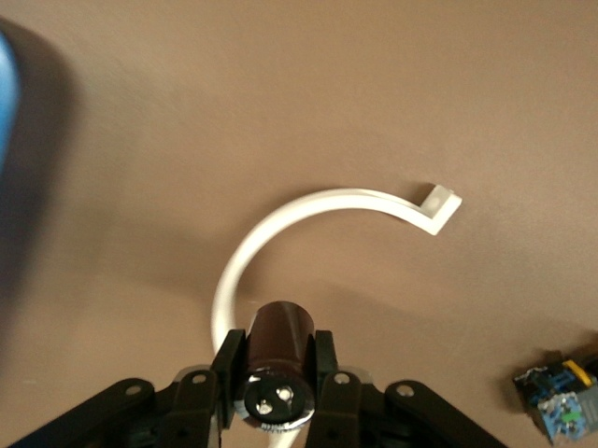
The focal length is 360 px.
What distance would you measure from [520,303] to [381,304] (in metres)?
0.09

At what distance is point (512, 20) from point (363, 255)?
0.15 m

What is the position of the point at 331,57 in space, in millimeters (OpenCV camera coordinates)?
(16, -94, 199)

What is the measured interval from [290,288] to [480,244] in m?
0.12

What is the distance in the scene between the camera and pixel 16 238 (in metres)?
0.22

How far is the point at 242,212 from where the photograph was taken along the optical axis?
216 mm

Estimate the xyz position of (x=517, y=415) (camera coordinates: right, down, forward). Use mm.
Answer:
(151, 132, 252)

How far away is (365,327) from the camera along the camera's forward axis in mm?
234

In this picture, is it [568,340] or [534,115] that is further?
[568,340]

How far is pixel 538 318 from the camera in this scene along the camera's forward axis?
23.6cm

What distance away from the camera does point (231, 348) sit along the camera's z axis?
14.3 cm

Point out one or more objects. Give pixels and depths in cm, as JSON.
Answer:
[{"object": "capacitor", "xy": [278, 359], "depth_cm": 12.2}, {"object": "white curved bracket", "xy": [307, 211], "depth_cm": 19.1}]

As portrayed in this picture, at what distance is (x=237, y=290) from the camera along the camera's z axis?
0.23 m

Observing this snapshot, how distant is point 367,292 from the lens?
22.9cm

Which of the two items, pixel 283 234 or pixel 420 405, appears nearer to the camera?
pixel 420 405

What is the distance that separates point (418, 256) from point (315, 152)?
9.0cm

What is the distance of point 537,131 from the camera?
0.21m

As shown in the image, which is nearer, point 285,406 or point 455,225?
point 285,406
